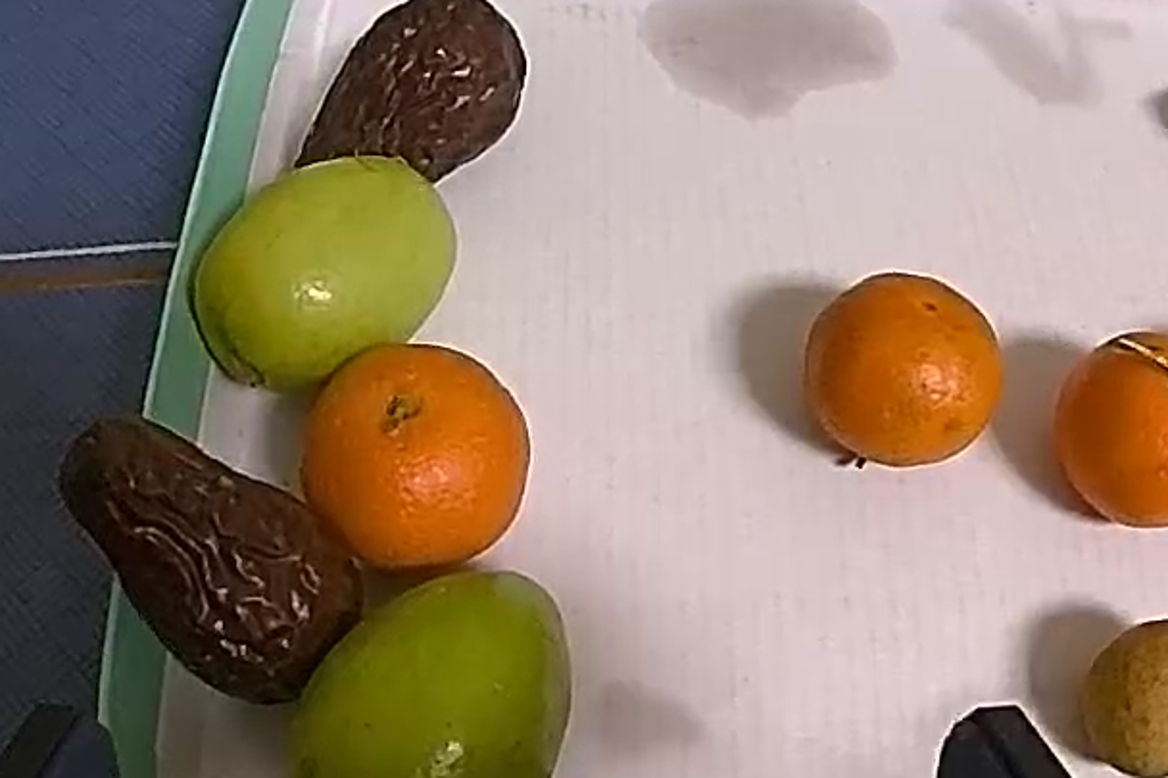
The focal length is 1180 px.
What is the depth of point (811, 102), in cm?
25.8
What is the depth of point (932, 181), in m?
0.245
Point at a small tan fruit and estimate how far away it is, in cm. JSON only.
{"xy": [1159, 682], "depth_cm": 16.7}
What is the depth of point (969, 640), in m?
0.195
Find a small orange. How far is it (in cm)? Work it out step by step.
Pixel: (412, 448)
Endpoints: (302, 456), (527, 456)
Apparent size = 527 − 302 = 225 px
Physical size ≈ 3.7 cm
Distance from the camera = focal length × physical size / apparent size = 1180 × 3.7 / 225 = 19.4 cm
